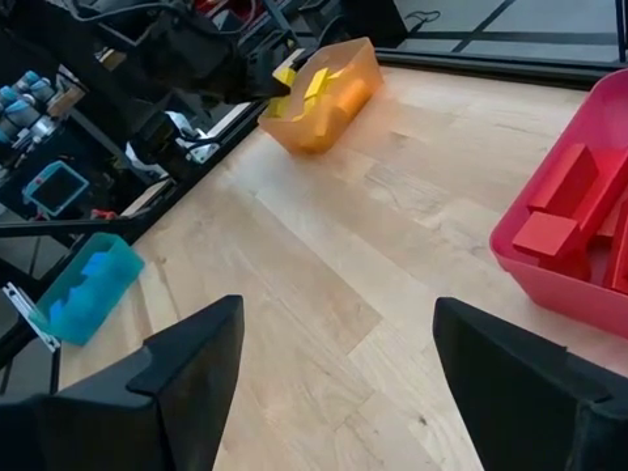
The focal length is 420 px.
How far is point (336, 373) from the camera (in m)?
0.372
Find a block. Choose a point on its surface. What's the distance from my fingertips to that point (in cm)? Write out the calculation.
Where the fingertips would meet: at (344, 309), depth ≈ 10.9 cm
Block: at (573, 172), depth ≈ 29.5 cm
Forward = object depth - fingertip depth = 29.5 - 10.9 = 18.6 cm
Right of the fingertips ≈ 17.9 cm
Down from the fingertips ≈ -6.5 cm
Distance = sqrt(forward^2 + right^2 + down^2) = sqrt(18.6^2 + 17.9^2 + (-6.5)^2) = 26.6 cm
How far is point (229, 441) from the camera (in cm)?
39.1
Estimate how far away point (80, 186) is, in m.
2.529
